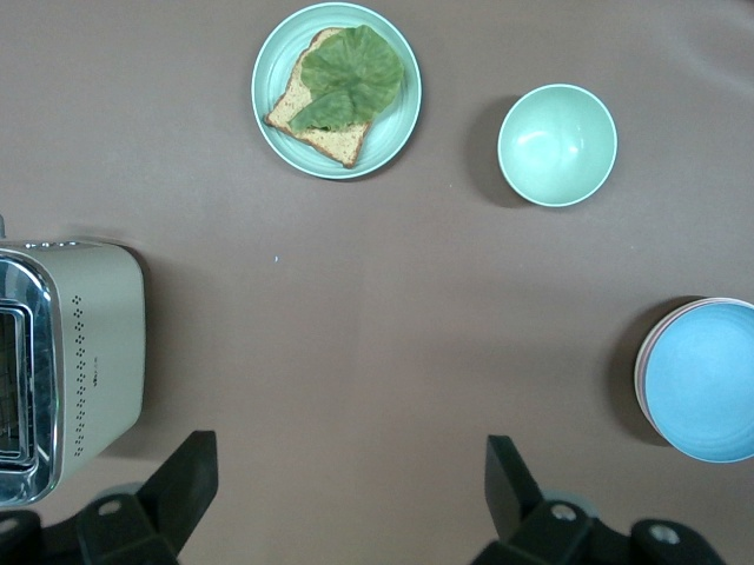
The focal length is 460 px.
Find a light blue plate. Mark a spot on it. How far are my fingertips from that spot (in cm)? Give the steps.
Where the fingertips would meet: at (352, 460), depth ≈ 16.4 cm
Light blue plate: at (391, 130), depth ≈ 54.9 cm
Ahead = object depth - fingertip depth = 54.9 - 16.4 = 38.5 cm
Right of the fingertips ≈ 2.4 cm
Down from the fingertips ≈ -25.2 cm
Total distance = sqrt(ahead^2 + right^2 + down^2) = sqrt(38.5^2 + 2.4^2 + (-25.2)^2) = 46.1 cm
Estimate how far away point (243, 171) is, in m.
0.567
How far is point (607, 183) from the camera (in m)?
0.567
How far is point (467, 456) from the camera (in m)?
0.613
